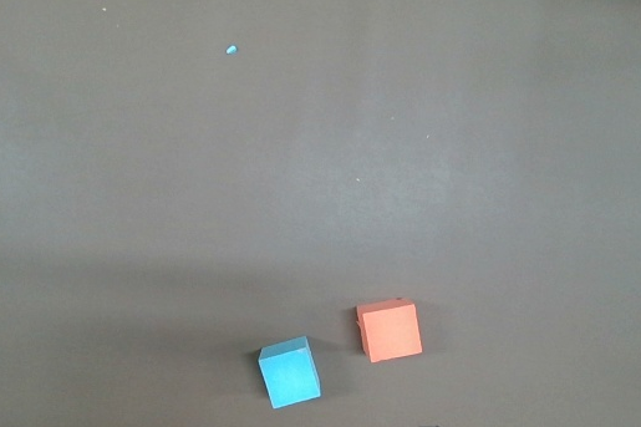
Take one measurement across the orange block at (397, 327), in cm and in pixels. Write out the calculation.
Actual size ≈ 6.5 cm
Opposite edges: (362, 334), (417, 324)
Apparent size = √((417 - 362)² + (334 - 324)²) = 56 px
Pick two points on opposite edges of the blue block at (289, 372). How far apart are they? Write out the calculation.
Actual size ≈ 6.1 cm
Opposite edges: (264, 380), (314, 365)
Apparent size = √((314 - 264)² + (380 - 365)²) = 52 px
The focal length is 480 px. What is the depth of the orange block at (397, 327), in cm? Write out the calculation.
Distance = focal length · actual size / apparent size = 480 · 6.5 / 56 = 55.7 cm
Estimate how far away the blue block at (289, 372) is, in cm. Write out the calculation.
Distance = focal length · actual size / apparent size = 480 · 6.1 / 52 = 56.3 cm
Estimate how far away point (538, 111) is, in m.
0.599
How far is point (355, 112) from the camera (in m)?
0.596
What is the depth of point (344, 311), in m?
0.614
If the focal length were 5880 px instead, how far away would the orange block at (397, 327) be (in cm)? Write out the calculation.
Distance = focal length · actual size / apparent size = 5880 · 6.5 / 56 = 682.5 cm
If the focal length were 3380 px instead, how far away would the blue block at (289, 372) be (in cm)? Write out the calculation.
Distance = focal length · actual size / apparent size = 3380 · 6.1 / 52 = 396.5 cm
